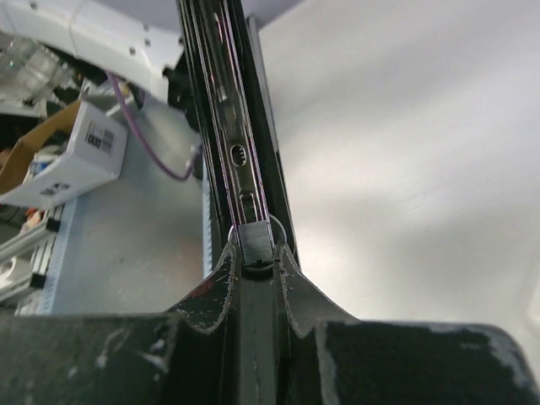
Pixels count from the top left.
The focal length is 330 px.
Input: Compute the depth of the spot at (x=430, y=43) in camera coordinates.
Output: 390 mm
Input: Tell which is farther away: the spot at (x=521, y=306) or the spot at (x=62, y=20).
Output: the spot at (x=62, y=20)
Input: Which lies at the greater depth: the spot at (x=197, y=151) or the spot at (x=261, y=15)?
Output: the spot at (x=261, y=15)
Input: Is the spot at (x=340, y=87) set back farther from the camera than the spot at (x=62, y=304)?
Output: nope
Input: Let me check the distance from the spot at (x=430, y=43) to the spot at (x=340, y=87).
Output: 115 mm
